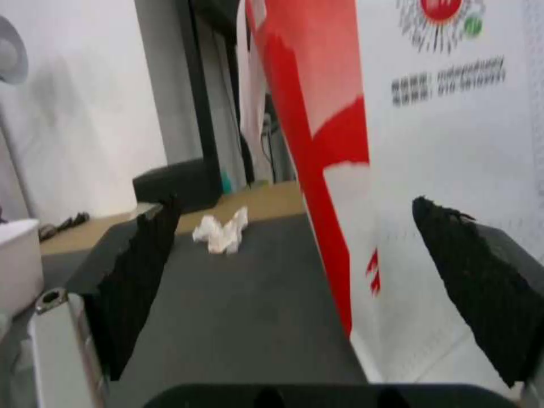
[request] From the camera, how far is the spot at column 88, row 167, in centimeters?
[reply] I'd estimate 90.9 cm.
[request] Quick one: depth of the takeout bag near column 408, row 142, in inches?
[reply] Roughly 6.2 in from the viewpoint.
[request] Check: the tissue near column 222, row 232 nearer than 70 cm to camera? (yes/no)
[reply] Yes.
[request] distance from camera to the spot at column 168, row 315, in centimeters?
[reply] It's 35.6 cm away.
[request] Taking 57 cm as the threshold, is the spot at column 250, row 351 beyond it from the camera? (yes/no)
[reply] No.
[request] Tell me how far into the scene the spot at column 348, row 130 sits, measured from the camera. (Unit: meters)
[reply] 0.168 m, roughly.
